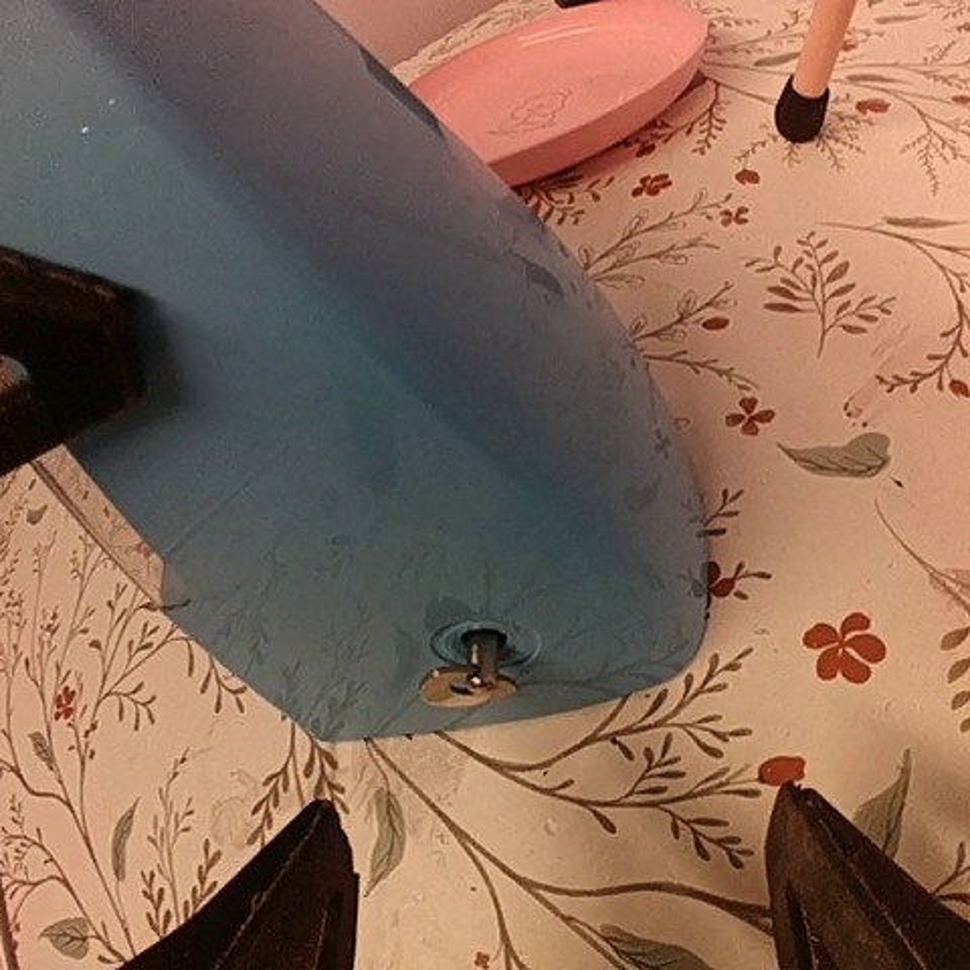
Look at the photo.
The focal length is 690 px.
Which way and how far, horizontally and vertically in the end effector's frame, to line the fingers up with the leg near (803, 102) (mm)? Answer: 94 mm to the right; 122 mm up
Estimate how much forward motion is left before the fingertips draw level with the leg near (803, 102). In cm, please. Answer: About 19.7 cm
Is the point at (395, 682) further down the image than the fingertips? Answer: No
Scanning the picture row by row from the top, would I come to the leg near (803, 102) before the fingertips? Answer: Yes
